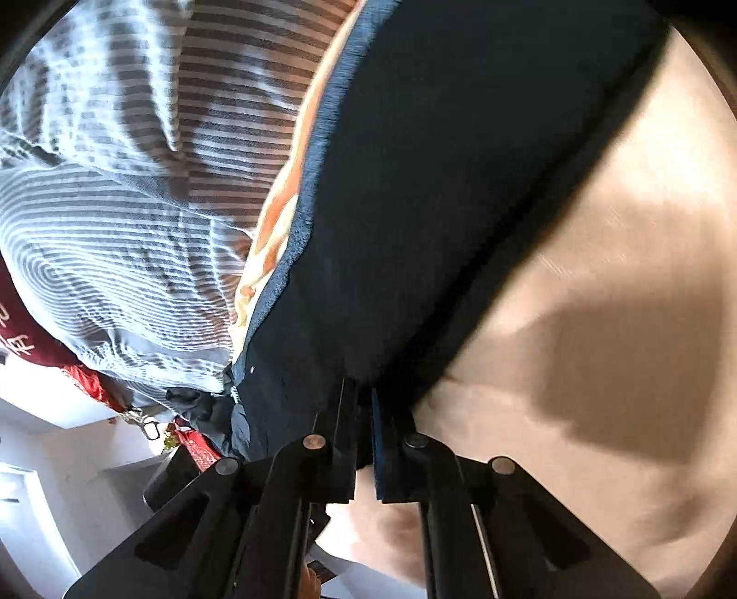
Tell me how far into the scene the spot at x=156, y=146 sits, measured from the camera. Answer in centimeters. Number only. 16.0
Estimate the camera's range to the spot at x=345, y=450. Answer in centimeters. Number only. 8.0
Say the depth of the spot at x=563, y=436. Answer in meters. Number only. 0.083
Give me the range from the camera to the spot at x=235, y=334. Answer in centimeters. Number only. 46.9
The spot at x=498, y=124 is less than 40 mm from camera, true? No.
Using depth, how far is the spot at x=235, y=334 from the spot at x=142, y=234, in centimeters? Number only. 26.1
